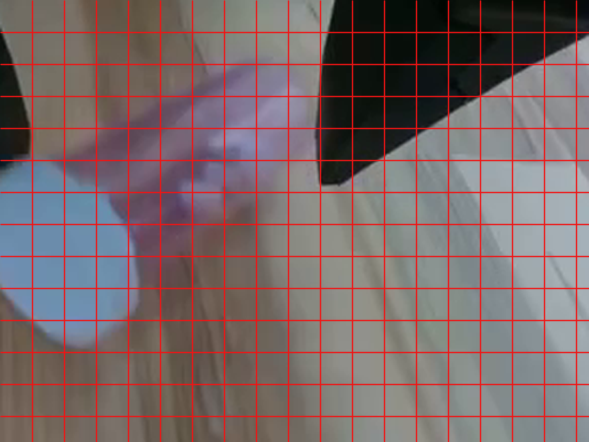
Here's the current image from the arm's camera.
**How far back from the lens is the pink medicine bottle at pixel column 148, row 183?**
0.121 m

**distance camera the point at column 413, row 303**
0.127 m

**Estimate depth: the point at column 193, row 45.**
0.152 m

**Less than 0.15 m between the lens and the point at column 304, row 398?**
Yes

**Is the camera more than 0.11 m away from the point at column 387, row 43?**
No

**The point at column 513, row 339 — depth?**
0.131 m

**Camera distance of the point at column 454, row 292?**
0.133 m

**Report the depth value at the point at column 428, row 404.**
0.114 m

